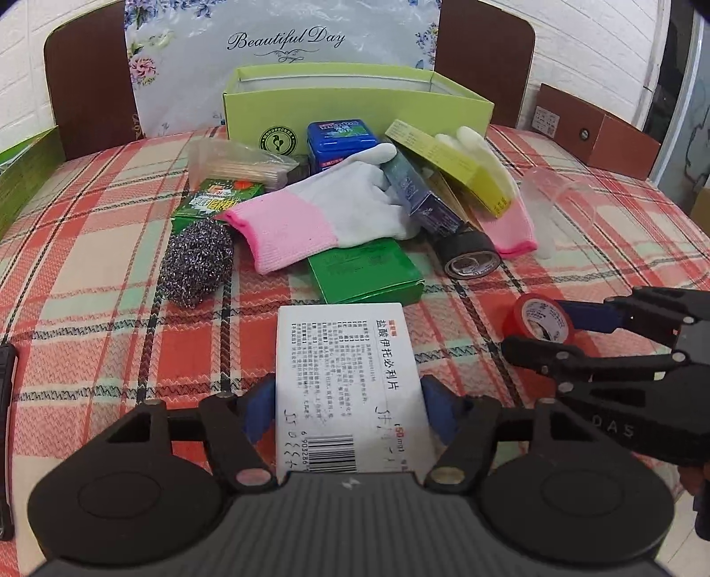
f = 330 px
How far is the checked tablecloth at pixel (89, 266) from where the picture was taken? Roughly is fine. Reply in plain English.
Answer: From the lens, the checked tablecloth at pixel (89, 266) is about 0.20 metres away.
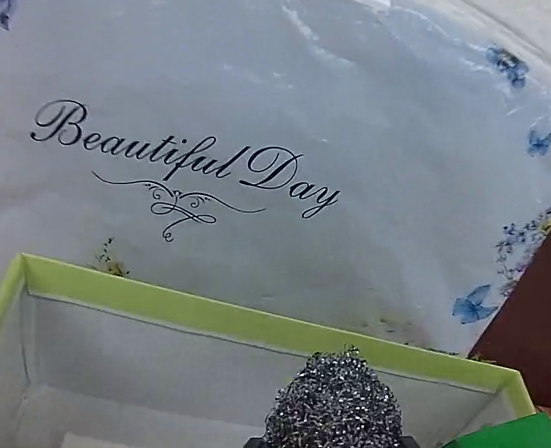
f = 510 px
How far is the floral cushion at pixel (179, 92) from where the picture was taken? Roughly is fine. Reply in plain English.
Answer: From the lens, the floral cushion at pixel (179, 92) is about 0.24 metres away.
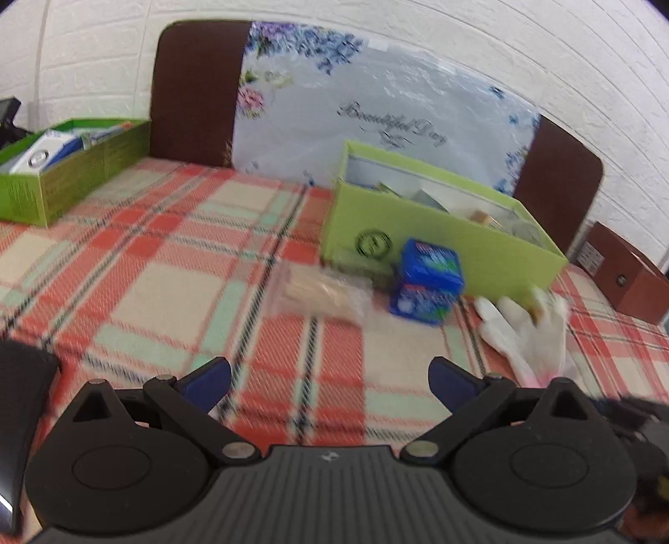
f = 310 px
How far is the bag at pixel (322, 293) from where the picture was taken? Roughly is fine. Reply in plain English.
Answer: From the lens, the bag at pixel (322, 293) is about 0.26 metres away.
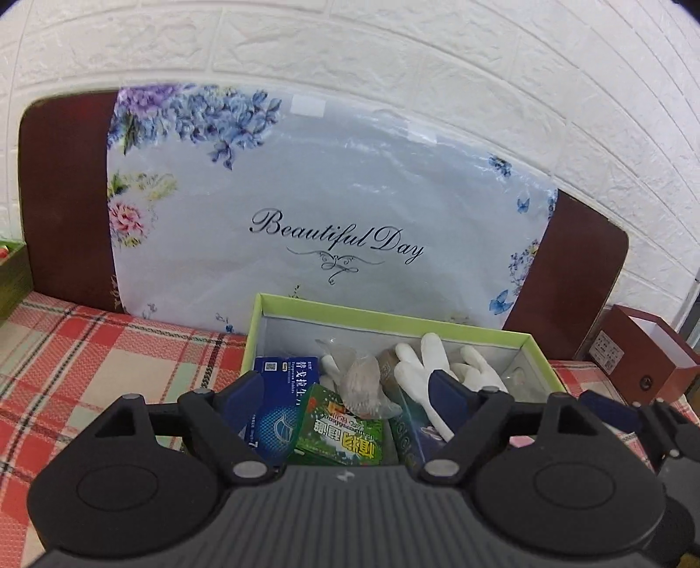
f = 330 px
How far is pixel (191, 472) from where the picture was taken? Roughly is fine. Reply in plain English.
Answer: From the lens, pixel (191, 472) is about 0.06 metres away.
